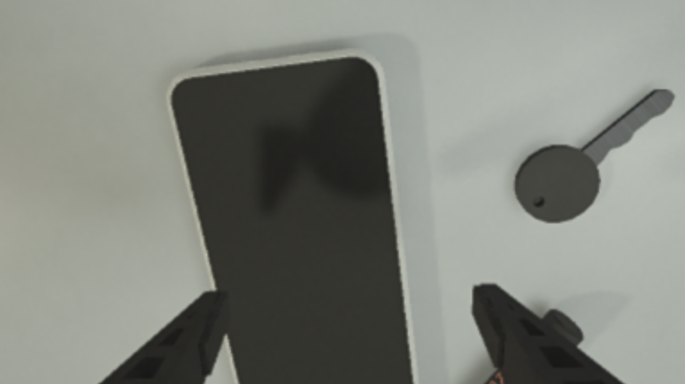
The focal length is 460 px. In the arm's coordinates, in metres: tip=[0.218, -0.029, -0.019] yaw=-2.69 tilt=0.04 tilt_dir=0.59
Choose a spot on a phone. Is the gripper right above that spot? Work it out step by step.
Phone: at (303, 234)
Where the gripper would land: (352, 243)
Gap right in the image ≈ -0.017 m
Gap up in the image ≈ 0.003 m
Image right, in the arm's axes = (cos(yaw), sin(yaw)) = (cos(-2.69), sin(-2.69)) = (-0.900, -0.436)
Image up, in the arm's axes = (-sin(yaw), cos(yaw)) = (0.436, -0.900)
Move = gap right × image right + gap up × image up = -0.017 × (-0.900, -0.436) + 0.003 × (0.436, -0.900) = (0.017, 0.005) m
Target = tip + move = (0.218, -0.029) + (0.017, 0.005) = (0.235, -0.024) m
Length of the move = √(0.017² + 0.005²) = 0.018 m
Lined up (within 0.02 m)? 0.018 < 0.02, so yes
